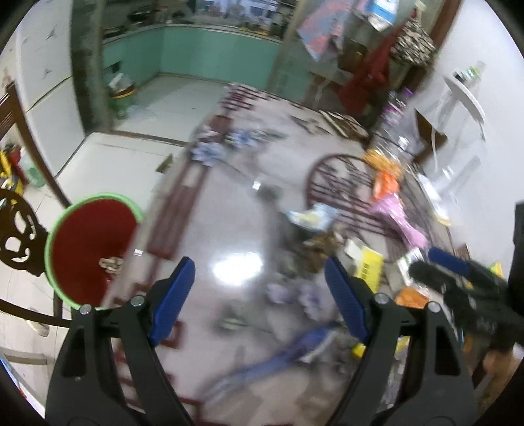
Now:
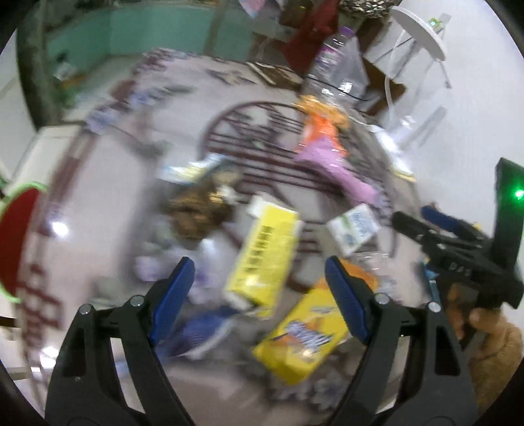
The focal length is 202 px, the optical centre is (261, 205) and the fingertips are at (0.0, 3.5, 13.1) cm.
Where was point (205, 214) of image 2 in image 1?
[327, 254]
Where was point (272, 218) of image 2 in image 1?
[368, 258]
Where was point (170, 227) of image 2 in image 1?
[293, 261]
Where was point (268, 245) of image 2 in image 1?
[368, 278]
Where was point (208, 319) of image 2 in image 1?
[318, 331]
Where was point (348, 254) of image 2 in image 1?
[408, 284]
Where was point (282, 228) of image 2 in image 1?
[374, 265]
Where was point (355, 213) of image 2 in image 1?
[411, 254]
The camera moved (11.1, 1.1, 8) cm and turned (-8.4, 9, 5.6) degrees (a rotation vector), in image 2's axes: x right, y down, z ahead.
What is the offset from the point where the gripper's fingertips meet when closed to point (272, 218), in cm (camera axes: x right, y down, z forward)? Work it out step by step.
In image 1: (368, 258)
Lens distortion: too large to triangulate
Estimated depth ≈ 21.7 cm
Right of the camera = (x - centre x) * depth / focal length = (272 - 261) * 21.7 / 202 = 1.2 cm
Down from the camera = (y - centre y) * depth / focal length = (218 - 205) * 21.7 / 202 = 1.4 cm
Offset = (right, down, depth) - fingertips = (1.2, 1.4, 21.7) - (0.0, 3.5, 13.1) = (1.2, -2.1, 8.6) cm
Between the fingers? no
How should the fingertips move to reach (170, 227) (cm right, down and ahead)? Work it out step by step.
In image 1: (293, 261)
Lens distortion: too large to triangulate
Estimated depth ≈ 21.6 cm
Right of the camera ≈ -10.4 cm
Down from the camera ≈ 2.6 cm
Offset = (right, down, depth) - fingertips = (-10.4, 2.6, 21.6) - (0.0, 3.5, 13.1) = (-10.4, -0.9, 8.5) cm
Between the fingers? no
